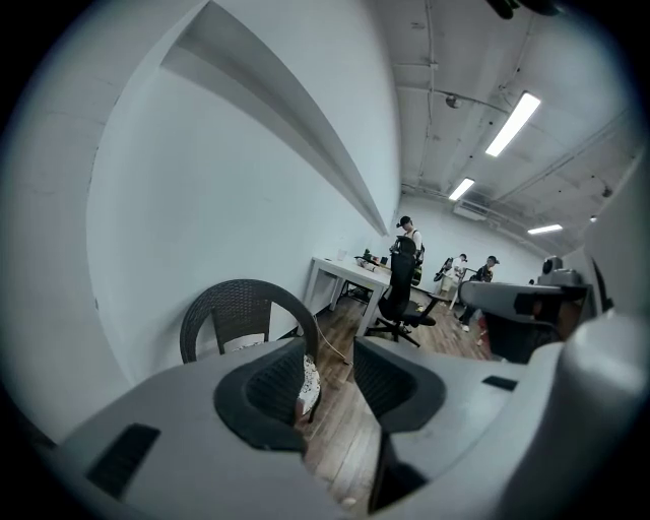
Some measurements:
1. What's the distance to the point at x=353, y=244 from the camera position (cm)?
It's roughly 209.0 centimeters from the lens.
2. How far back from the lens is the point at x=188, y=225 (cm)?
About 40.4 centimeters.
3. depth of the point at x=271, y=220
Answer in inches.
The point at x=271, y=220 sits about 29.0 inches away.
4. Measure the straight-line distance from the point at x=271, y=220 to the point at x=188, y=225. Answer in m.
That's roughly 0.389 meters.
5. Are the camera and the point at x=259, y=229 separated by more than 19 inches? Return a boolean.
true
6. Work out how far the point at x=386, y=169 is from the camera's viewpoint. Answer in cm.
I'd say 184.1 centimeters.
